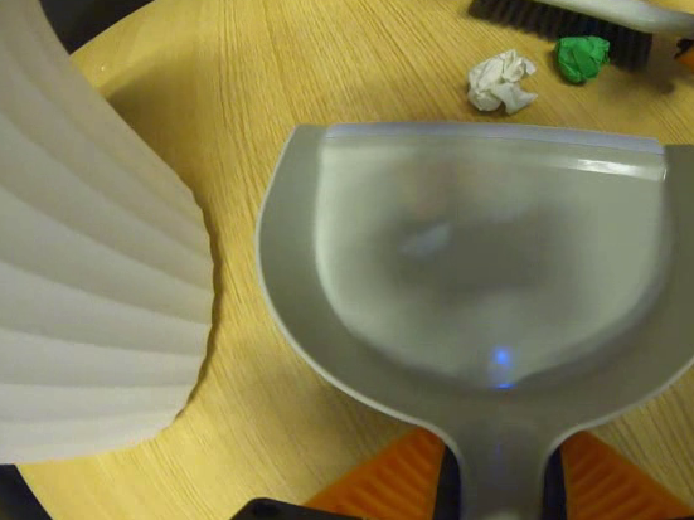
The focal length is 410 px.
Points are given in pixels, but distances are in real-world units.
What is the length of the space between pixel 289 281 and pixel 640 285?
141 millimetres

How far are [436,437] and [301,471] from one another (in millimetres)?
97

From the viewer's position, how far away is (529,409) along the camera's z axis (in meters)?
0.12

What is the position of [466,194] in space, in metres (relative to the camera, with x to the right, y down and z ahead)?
(0.049, -0.032, 0.162)

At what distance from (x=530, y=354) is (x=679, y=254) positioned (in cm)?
7.9

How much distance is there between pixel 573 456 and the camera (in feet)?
0.30

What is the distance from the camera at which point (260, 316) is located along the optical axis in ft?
0.67

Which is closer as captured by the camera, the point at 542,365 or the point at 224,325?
the point at 542,365

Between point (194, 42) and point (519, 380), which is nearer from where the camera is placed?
point (519, 380)

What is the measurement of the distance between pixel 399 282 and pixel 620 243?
0.09 meters

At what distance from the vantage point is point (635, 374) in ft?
0.35

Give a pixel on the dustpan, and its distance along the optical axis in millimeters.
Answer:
(498, 266), 153 millimeters

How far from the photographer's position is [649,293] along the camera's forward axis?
127 millimetres

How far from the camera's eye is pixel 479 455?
0.338ft

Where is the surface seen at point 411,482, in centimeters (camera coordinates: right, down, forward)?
(1.2, 6.9, 9.5)

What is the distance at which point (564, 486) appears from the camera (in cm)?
7.8

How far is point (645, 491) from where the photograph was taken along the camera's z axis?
65mm
